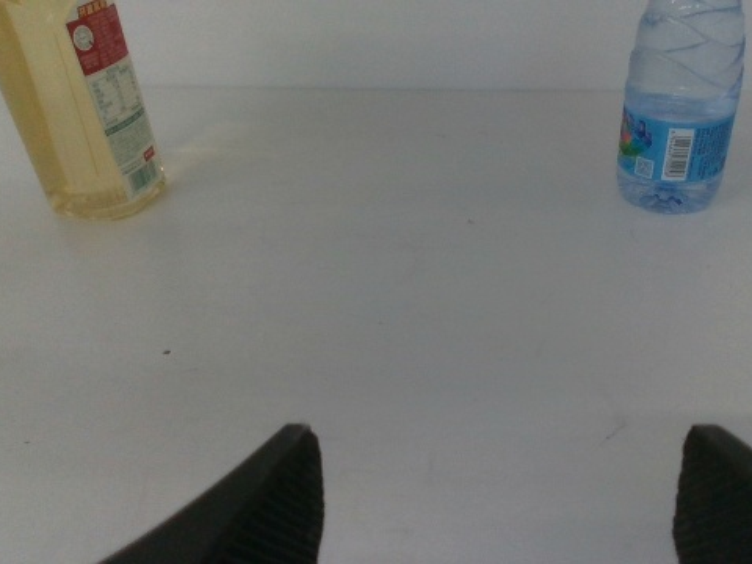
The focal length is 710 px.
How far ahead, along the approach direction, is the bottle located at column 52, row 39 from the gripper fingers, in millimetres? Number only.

297

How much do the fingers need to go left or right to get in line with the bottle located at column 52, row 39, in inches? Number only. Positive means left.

+8.9

